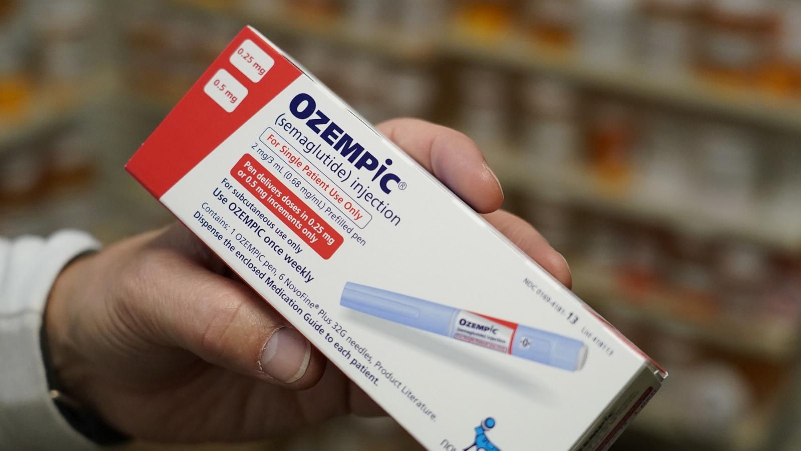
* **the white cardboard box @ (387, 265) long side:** 17.0 cm
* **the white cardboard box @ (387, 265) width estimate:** 6.2 cm
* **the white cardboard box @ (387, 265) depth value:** 34.1 cm
